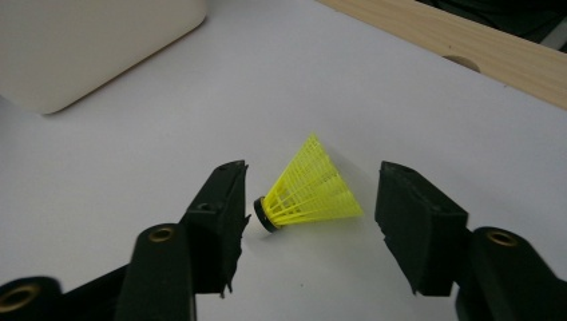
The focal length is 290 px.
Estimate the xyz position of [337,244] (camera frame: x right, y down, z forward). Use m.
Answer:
(0.038, 0.058, 0.201)

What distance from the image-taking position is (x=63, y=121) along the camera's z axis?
319mm

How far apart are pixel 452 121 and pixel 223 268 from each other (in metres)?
0.234

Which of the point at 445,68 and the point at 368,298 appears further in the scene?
the point at 445,68

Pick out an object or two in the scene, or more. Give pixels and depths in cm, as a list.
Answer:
- shuttlecock (310, 191): 17.8 cm

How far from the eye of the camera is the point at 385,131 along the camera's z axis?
24.5cm

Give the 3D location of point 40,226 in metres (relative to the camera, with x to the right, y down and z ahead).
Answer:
(-0.210, 0.058, 0.251)

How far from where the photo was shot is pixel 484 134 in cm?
22.8

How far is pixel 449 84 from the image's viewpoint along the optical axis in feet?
0.851

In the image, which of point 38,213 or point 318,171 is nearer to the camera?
point 318,171

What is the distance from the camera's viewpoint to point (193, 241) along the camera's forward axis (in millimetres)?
72

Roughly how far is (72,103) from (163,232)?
0.351 meters

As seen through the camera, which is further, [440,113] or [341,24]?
[341,24]

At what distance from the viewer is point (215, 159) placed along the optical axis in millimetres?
257

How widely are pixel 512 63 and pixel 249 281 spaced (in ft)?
1.051

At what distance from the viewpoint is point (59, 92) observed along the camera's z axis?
308 millimetres

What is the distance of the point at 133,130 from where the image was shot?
0.294 m

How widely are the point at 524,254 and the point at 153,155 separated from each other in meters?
0.273
